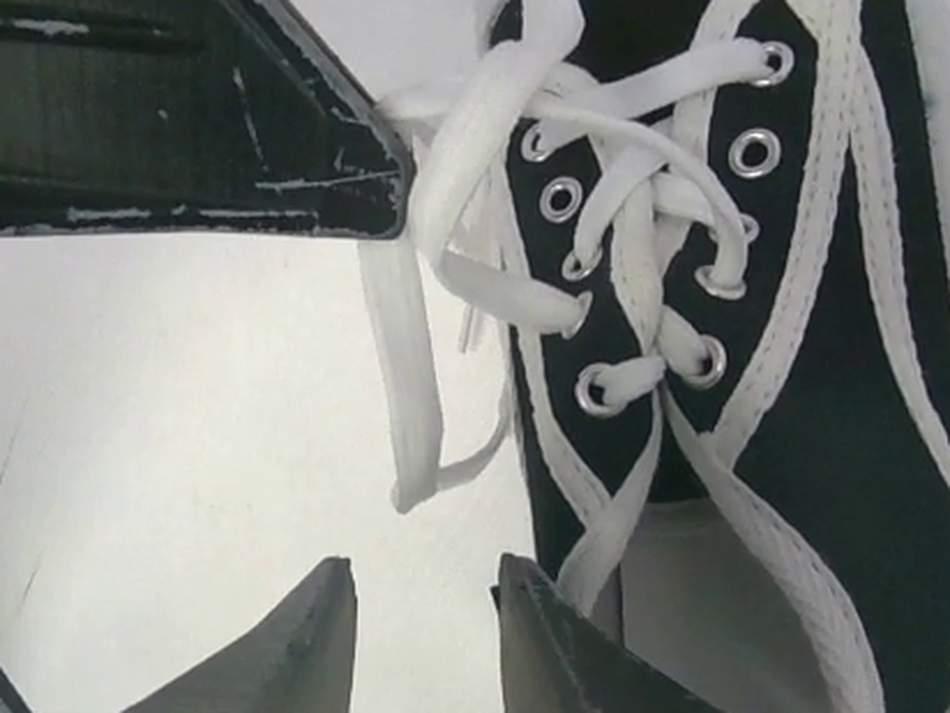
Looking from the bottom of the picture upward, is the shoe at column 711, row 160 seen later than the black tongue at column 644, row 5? no
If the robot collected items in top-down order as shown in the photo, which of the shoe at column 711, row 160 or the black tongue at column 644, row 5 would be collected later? the shoe
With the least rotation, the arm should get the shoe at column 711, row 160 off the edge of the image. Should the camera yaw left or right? left
